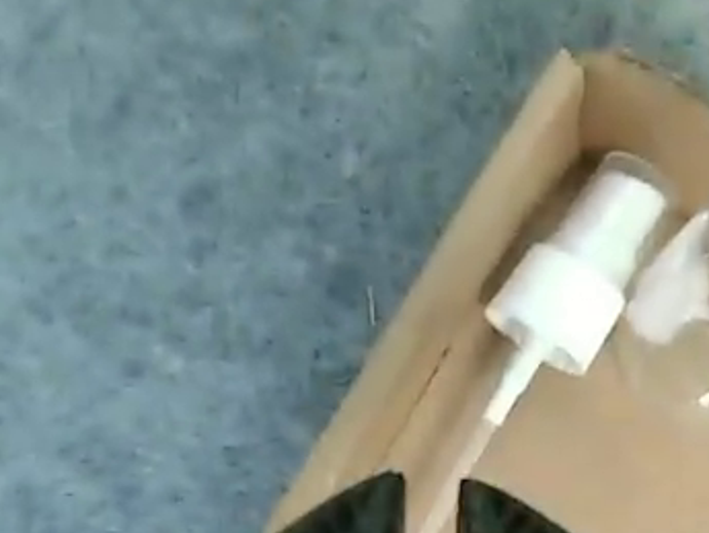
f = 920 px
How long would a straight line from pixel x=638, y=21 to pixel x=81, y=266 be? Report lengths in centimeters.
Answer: Approximately 12.9 centimeters.
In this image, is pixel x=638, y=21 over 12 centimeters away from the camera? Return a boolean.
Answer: true
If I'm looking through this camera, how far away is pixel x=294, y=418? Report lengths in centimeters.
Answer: Looks like 19.2 centimeters.
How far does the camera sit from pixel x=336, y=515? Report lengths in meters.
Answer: 0.113 meters, roughly.
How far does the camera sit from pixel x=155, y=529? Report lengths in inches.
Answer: Roughly 7.5 inches from the viewpoint.
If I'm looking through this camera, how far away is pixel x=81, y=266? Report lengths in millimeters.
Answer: Approximately 204 millimeters.
